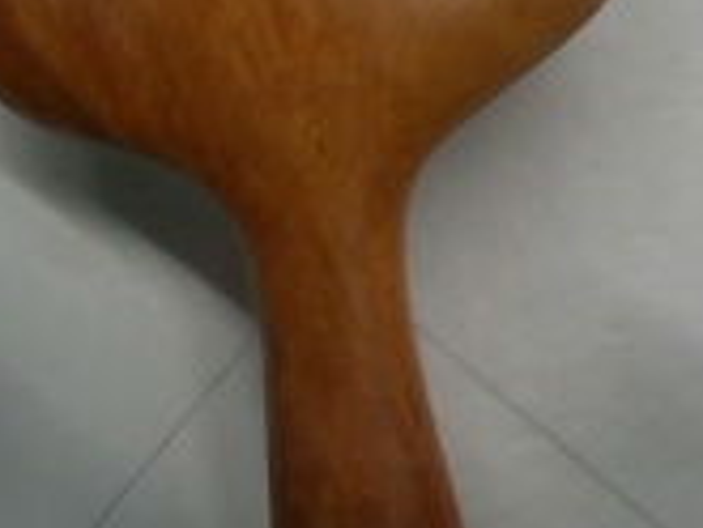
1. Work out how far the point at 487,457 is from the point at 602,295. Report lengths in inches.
~1.1in
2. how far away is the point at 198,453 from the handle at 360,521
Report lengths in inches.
~1.8in
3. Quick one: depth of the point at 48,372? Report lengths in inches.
~5.2in
